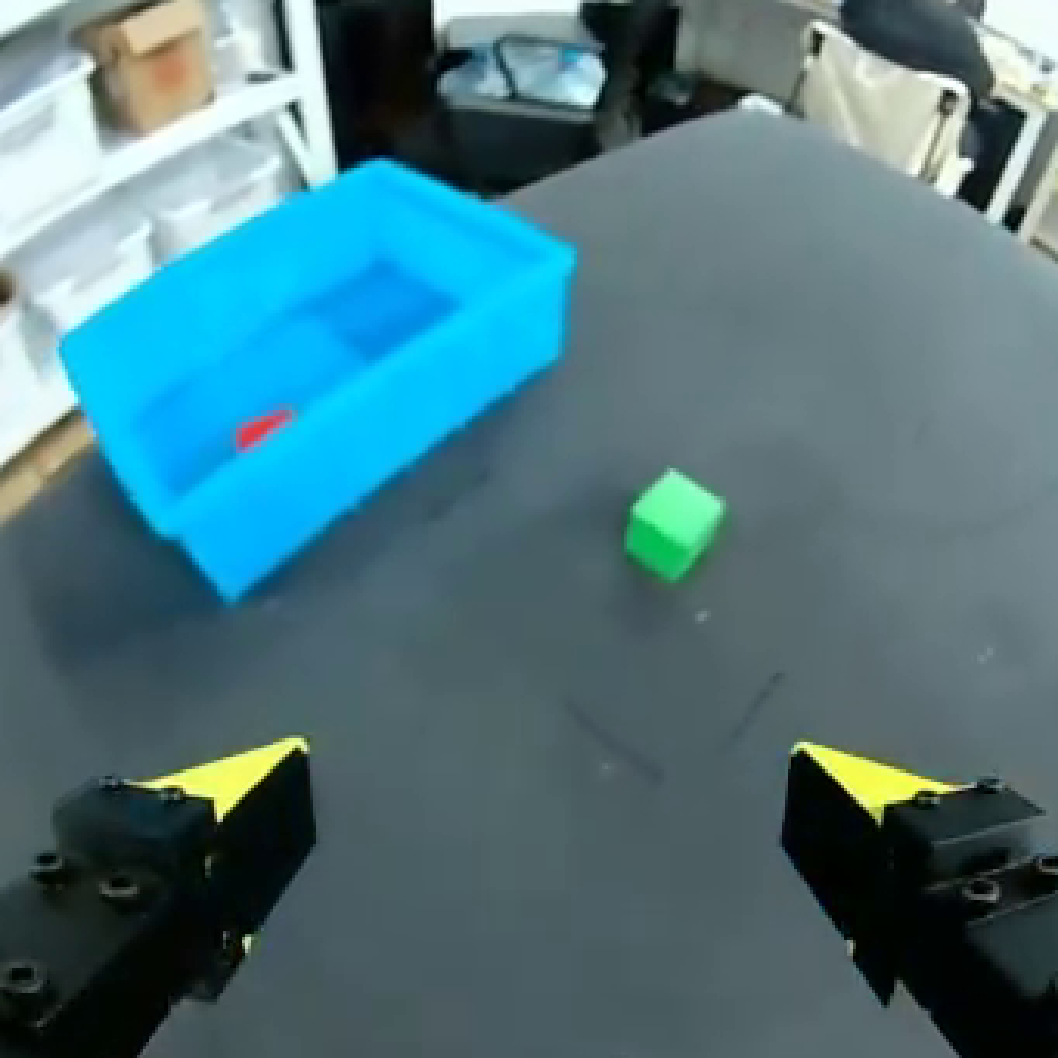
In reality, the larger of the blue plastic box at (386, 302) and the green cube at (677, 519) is the blue plastic box.
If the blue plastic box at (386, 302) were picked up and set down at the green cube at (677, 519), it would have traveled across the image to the right.
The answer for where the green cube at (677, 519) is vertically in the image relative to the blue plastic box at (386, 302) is down.
